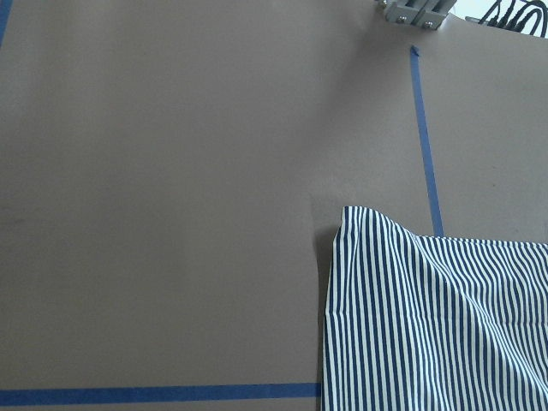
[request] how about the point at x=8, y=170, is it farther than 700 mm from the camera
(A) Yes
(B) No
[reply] B
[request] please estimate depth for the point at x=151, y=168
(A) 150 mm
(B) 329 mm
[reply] B
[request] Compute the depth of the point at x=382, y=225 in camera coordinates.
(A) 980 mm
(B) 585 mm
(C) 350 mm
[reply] C
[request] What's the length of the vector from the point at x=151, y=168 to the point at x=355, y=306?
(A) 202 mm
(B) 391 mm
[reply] A
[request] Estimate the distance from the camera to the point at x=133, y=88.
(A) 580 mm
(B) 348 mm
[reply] B
